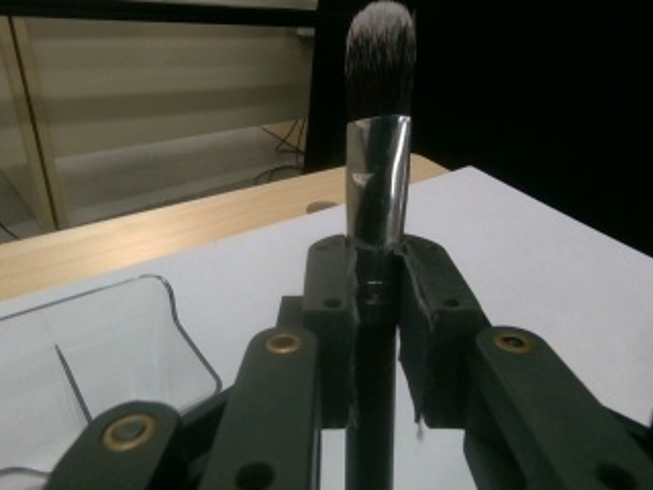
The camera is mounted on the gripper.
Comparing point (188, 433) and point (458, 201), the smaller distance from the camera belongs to point (188, 433).
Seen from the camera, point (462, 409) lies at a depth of 0.077 meters.
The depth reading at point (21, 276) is 0.342 meters.
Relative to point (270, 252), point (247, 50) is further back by 1.175 meters.
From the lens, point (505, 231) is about 0.482 meters away.
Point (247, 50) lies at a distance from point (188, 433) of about 1.677 meters.
